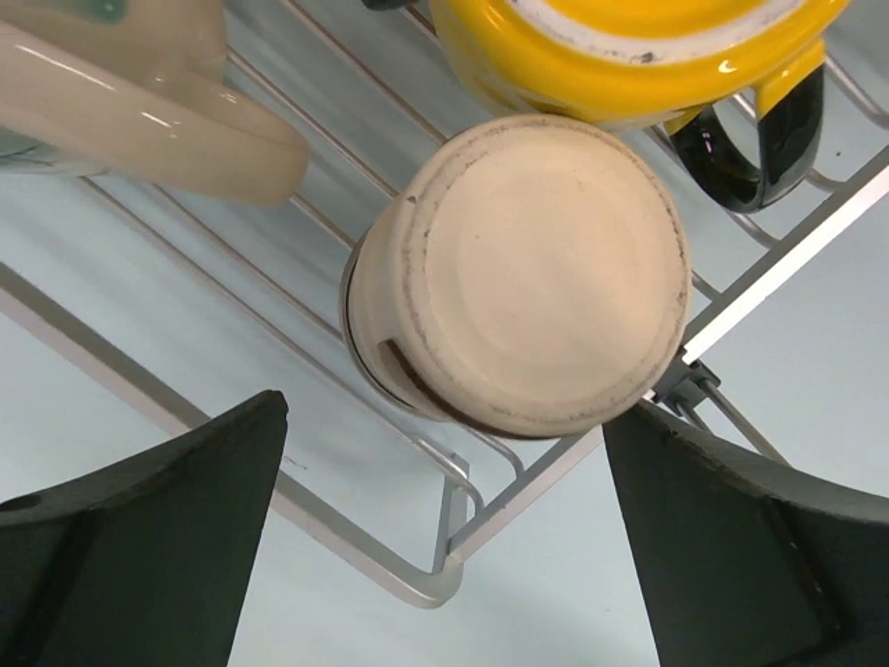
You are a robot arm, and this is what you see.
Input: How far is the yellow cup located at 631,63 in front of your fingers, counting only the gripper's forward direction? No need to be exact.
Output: 11 mm
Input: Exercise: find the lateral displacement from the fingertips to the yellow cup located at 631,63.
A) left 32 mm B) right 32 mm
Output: B
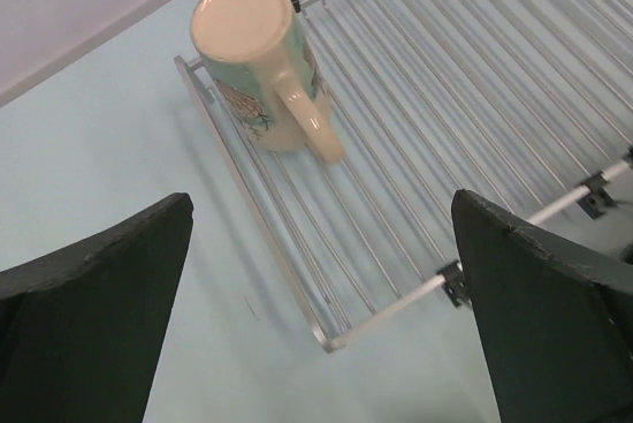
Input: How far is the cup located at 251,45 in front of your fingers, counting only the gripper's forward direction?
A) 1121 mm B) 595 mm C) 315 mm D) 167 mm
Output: D
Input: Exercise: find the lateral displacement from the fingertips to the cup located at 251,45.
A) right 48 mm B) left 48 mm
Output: B
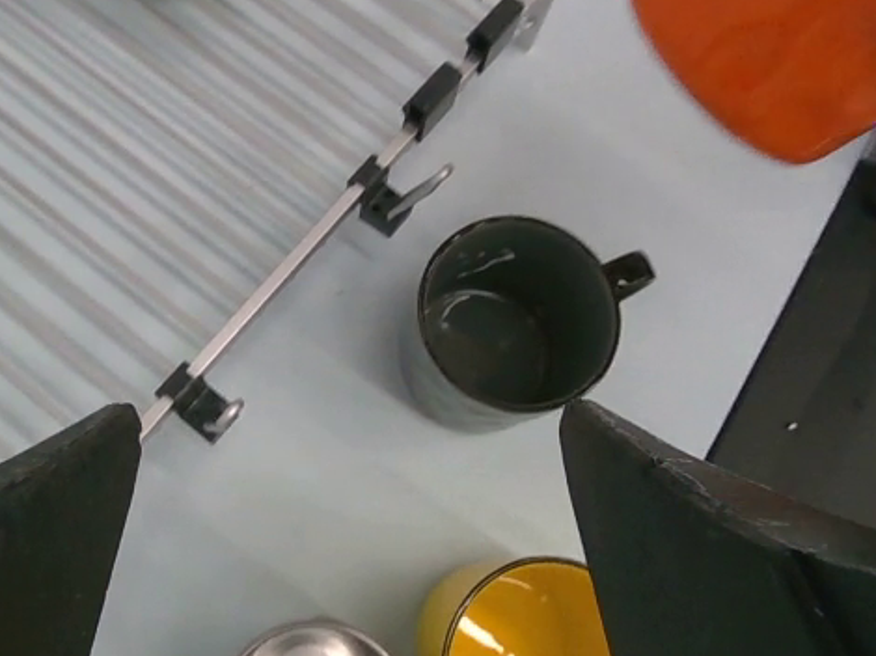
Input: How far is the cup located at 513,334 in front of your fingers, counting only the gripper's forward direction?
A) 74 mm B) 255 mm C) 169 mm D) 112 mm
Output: C
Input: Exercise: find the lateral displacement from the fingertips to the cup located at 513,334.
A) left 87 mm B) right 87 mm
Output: B
